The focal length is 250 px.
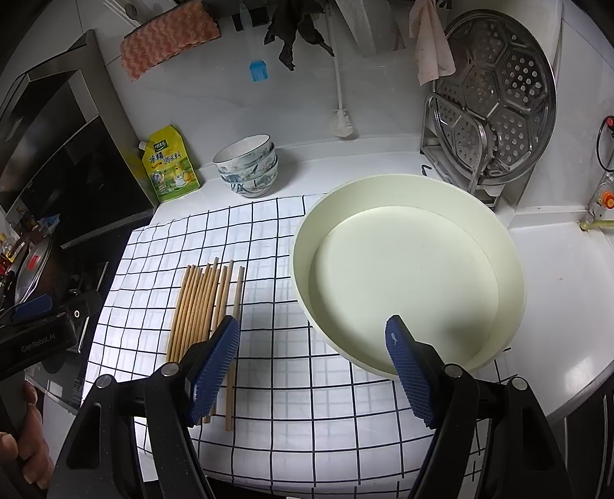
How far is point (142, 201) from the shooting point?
517mm

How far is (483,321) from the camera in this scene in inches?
9.39

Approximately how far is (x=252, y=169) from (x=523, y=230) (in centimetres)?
52.3

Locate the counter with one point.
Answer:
(572, 278)

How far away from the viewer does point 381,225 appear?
35.9 cm

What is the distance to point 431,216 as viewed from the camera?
0.354 m

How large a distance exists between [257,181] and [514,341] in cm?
49.5

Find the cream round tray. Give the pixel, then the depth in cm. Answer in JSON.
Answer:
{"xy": [508, 245], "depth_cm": 24.6}

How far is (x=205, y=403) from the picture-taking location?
7.0cm

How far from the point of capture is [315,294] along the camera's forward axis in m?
0.306

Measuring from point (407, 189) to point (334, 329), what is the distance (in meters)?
0.237

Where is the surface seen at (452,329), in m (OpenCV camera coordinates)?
(0.171, 0.092, 0.244)

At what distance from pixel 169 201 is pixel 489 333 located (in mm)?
702

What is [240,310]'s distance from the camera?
334mm

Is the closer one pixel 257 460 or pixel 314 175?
pixel 257 460

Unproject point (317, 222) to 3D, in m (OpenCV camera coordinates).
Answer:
(0.014, -0.037, 0.335)

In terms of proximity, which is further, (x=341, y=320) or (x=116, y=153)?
(x=116, y=153)

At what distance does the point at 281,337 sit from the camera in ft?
0.989

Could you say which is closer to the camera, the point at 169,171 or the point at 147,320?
the point at 147,320
